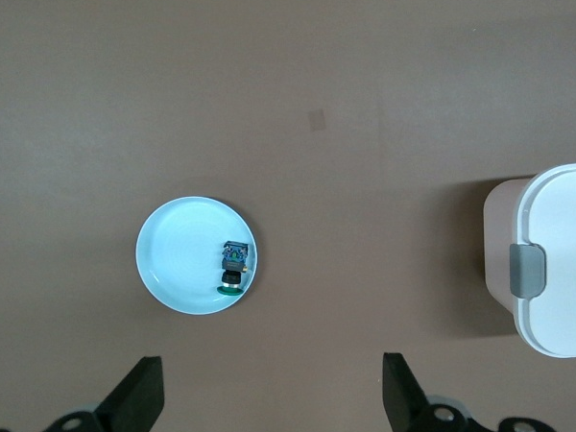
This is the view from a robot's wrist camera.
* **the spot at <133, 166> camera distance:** 57.6 cm
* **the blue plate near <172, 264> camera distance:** 58.9 cm
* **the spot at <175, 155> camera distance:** 57.3 cm
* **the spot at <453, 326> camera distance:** 59.5 cm
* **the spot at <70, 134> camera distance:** 57.3 cm
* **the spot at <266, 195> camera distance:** 57.6 cm
